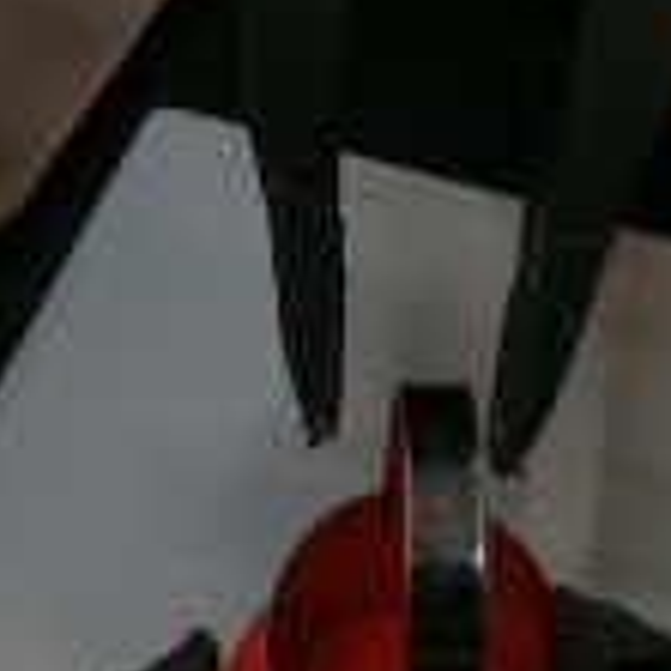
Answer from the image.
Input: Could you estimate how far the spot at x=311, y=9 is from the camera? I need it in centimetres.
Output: 15.7 cm
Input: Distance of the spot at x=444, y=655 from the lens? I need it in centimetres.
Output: 13.2 cm
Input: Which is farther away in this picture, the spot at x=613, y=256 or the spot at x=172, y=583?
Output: the spot at x=613, y=256
